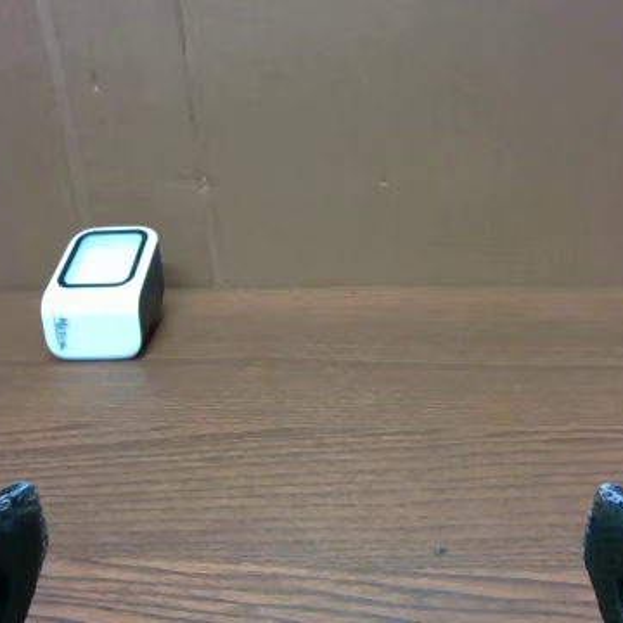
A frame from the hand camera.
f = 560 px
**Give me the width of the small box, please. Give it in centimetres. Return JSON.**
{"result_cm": 10.9}

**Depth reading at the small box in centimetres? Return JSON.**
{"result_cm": 49.7}

